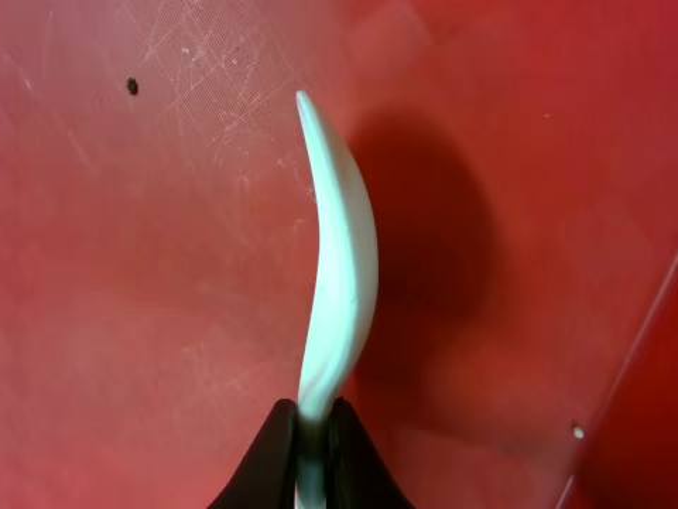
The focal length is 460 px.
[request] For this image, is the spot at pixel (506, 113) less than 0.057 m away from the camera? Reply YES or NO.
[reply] NO
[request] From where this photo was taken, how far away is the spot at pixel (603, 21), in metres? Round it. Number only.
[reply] 0.07
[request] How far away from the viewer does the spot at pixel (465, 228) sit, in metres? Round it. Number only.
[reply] 0.09
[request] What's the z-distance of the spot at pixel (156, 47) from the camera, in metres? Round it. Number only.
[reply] 0.10
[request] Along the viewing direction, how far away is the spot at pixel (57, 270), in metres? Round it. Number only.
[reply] 0.12
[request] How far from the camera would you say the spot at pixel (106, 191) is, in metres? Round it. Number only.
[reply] 0.11
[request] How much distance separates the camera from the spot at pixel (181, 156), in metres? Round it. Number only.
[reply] 0.10
